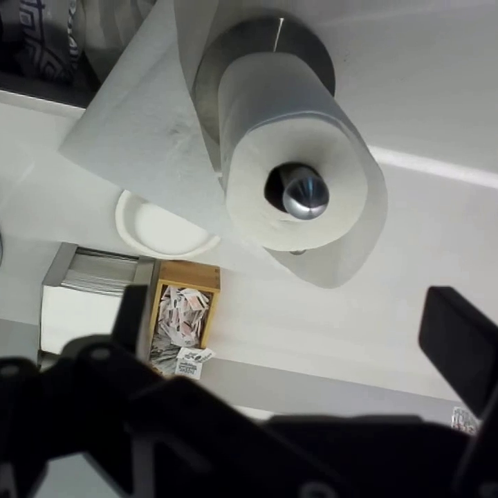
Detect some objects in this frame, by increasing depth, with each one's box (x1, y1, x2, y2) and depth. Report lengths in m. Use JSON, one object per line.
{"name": "paper towel roll", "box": [219, 53, 367, 251], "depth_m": 0.359}
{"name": "metal paper towel holder", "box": [192, 15, 335, 150], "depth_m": 0.576}
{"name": "white round plate", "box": [116, 190, 219, 259], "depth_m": 0.688}
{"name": "small wooden box", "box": [149, 261, 221, 349], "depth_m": 0.723}

